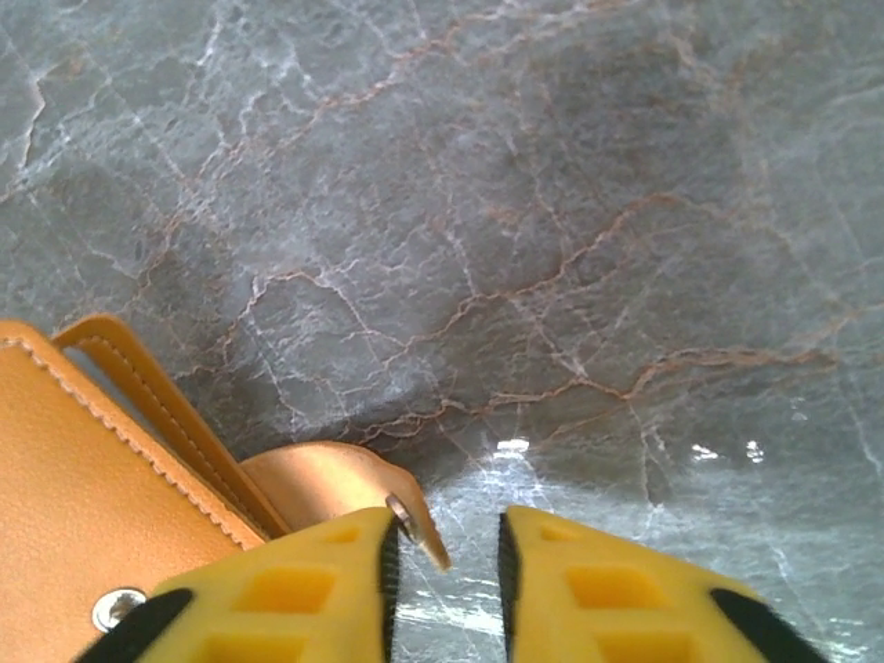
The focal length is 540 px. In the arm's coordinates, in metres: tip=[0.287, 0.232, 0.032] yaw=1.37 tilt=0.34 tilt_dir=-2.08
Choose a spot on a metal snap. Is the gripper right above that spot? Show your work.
Metal snap: pixel (108, 611)
Going straight down, the gripper lands at: (475, 476)
Offset right in the image ≈ -0.051 m
Offset up in the image ≈ -0.009 m
Image right, in the arm's axes = (cos(yaw), sin(yaw)) = (cos(1.37), sin(1.37)) = (0.199, 0.980)
Image up, in the arm's axes = (-sin(yaw), cos(yaw)) = (-0.980, 0.199)
Move = offset right × image right + offset up × image up = -0.051 × (0.199, 0.980) + (-0.009) × (-0.980, 0.199) = (-0.001, -0.052) m
New position = tip + move = (0.287, 0.232) + (-0.001, -0.052) = (0.286, 0.180) m
Distance to move = √((-0.001)² + (-0.052)²) = 0.052 m
Lined up (within 0.02 m)? 0.052 ≥ 0.02, so no
